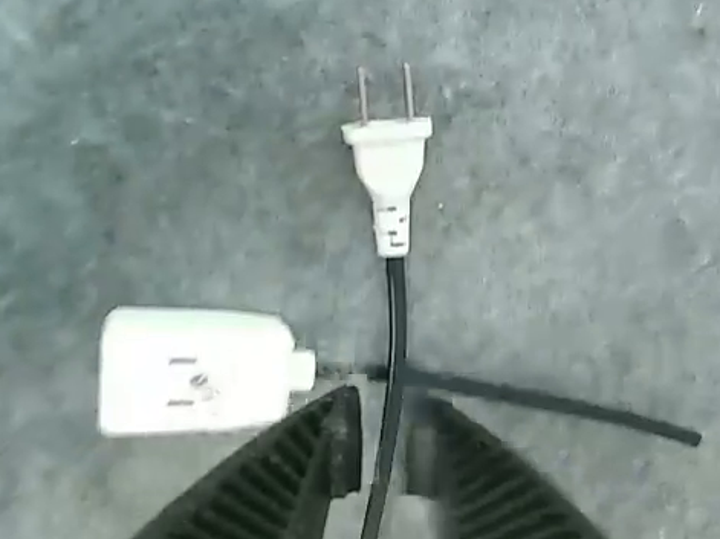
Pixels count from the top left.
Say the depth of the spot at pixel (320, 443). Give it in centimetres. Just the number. 11.5
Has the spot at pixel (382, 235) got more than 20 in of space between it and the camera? No.
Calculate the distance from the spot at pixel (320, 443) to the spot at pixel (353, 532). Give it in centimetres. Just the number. 11.9
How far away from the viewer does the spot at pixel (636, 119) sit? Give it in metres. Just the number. 0.203
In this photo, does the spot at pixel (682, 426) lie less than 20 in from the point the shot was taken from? Yes.
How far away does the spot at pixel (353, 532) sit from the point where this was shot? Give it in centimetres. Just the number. 22.0
